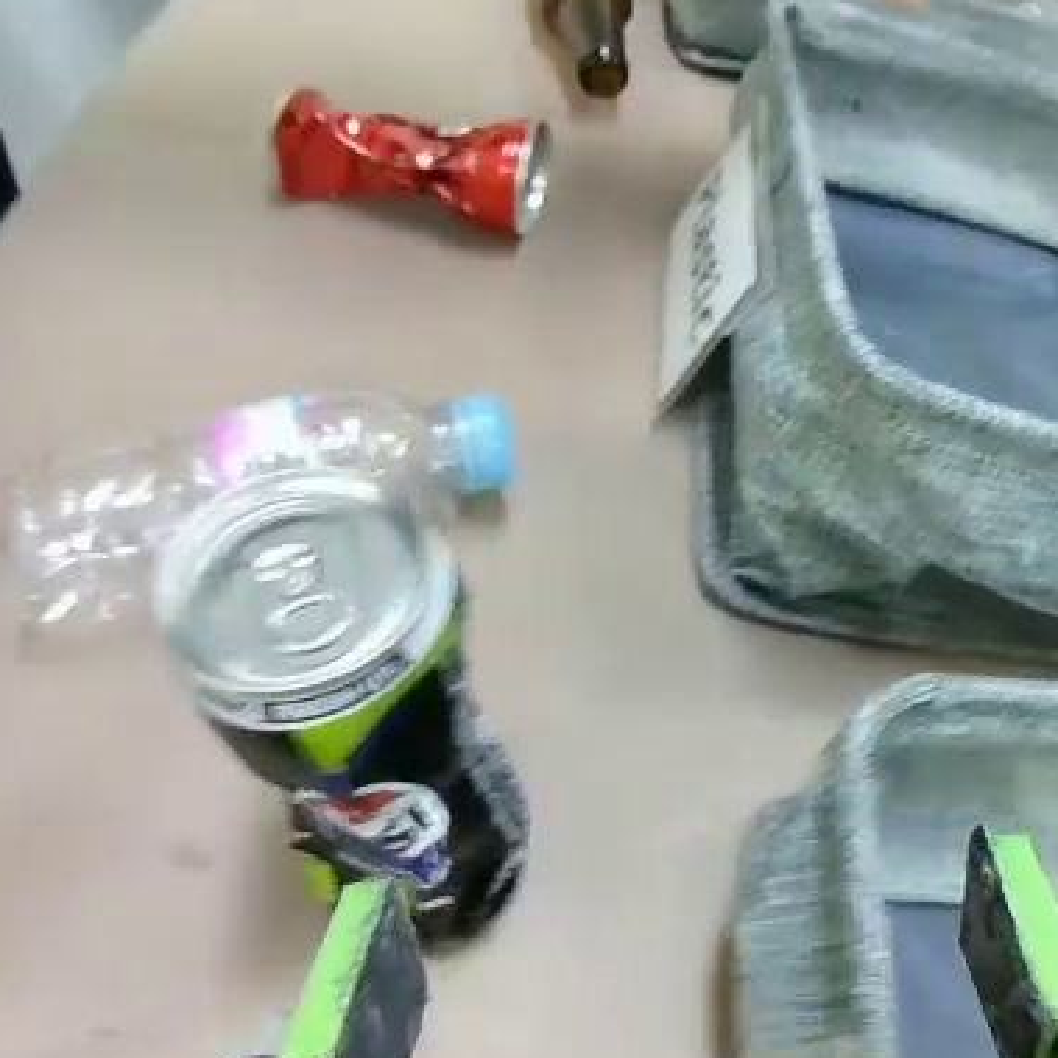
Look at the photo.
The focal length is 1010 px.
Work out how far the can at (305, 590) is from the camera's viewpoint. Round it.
About 17cm
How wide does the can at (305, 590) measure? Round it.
About 5cm
